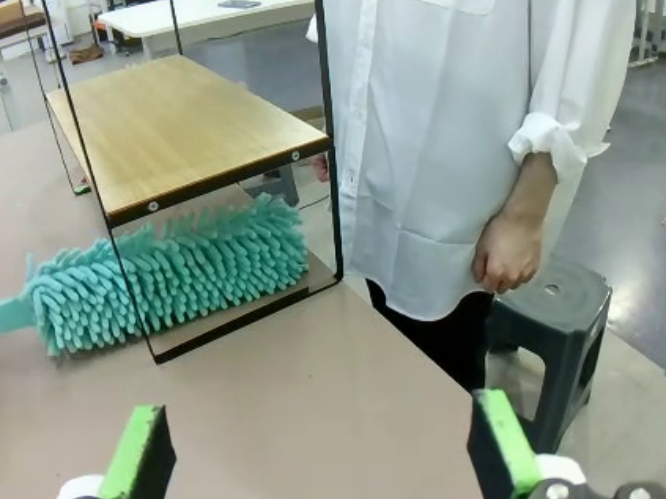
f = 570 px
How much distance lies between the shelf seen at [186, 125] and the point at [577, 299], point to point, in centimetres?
91.4 centimetres
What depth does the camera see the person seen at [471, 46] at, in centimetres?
52.0 centimetres
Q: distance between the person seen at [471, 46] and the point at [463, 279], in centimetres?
27.8 centimetres
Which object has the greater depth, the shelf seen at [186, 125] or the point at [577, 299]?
the point at [577, 299]
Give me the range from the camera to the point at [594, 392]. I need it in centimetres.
129.8 centimetres
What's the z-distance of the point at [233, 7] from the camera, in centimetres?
188.9 centimetres
